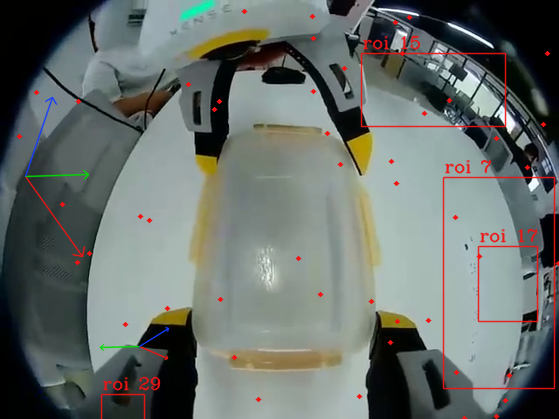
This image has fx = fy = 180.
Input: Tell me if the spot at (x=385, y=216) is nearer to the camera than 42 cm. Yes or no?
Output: Yes
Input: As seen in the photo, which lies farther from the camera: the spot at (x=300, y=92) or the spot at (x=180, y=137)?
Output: The spot at (x=300, y=92) is the farther one.
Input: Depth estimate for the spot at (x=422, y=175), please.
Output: About 24.3 cm from the camera.
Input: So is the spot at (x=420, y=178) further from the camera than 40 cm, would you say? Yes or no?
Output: No
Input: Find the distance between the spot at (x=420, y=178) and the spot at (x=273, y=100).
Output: About 30.0 cm apart.
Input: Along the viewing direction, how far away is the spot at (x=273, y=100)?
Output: The camera is 29.4 cm from the spot at (x=273, y=100).
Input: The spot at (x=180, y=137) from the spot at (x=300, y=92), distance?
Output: roughly 26.0 cm
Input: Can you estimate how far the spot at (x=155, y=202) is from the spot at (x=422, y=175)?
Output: My estimate is 41.4 cm.
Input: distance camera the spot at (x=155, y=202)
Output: Somewhere near 19.3 cm.
